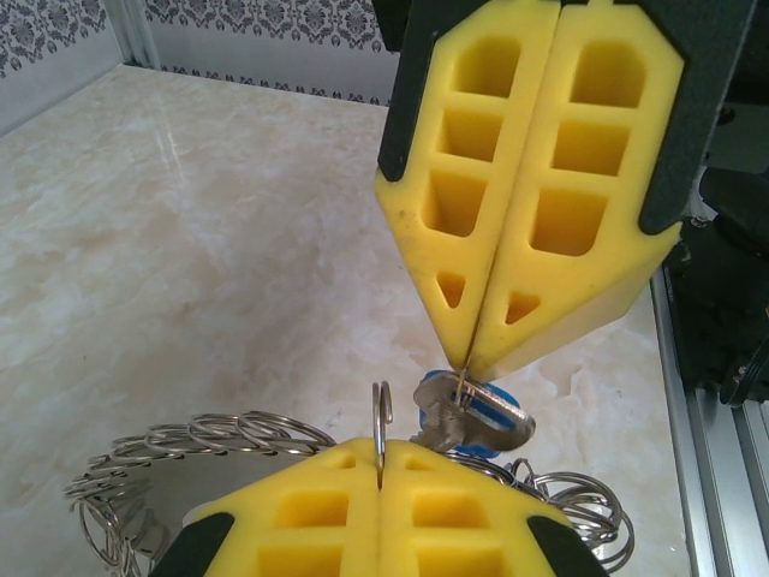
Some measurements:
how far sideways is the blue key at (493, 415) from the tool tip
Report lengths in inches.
Right 0.9 inches
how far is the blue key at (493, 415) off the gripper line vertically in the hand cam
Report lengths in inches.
Up 0.3 inches
